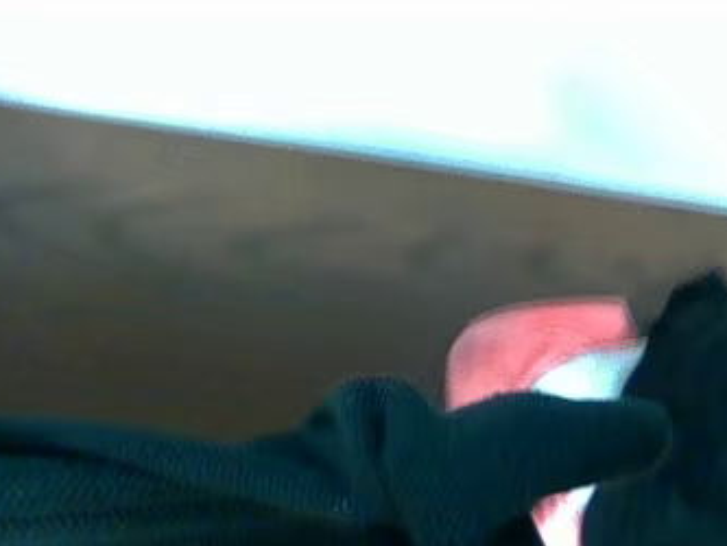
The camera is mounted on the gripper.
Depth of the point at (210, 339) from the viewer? About 53.2 cm
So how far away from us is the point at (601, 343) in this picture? About 50.5 cm
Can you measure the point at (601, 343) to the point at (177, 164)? About 37.0 cm
